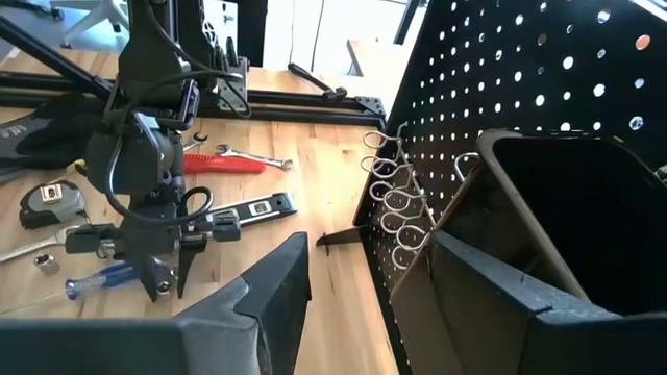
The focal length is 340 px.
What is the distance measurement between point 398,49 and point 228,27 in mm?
572

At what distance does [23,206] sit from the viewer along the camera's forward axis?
0.433 metres

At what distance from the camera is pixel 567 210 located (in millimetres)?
170

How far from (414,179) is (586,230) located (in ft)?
0.642

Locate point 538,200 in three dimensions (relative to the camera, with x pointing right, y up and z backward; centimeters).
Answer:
(9.7, -0.6, -16.3)

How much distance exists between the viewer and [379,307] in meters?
0.482

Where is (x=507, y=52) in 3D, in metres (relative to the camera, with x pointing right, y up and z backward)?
(0.113, 0.091, -0.226)

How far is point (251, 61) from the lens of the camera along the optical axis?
38.12 inches

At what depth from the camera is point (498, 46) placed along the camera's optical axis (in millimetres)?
233

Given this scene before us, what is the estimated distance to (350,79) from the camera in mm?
819

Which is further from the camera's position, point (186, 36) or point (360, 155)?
point (360, 155)

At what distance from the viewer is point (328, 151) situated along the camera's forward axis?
66.6cm

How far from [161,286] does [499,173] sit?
41.9cm

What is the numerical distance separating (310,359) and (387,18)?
96.41 inches

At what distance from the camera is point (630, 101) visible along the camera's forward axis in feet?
0.515

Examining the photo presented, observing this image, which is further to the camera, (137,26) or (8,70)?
(8,70)

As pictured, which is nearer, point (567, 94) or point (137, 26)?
point (567, 94)

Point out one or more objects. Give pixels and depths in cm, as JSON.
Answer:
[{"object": "box bin", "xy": [584, 218], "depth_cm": 16.9}]
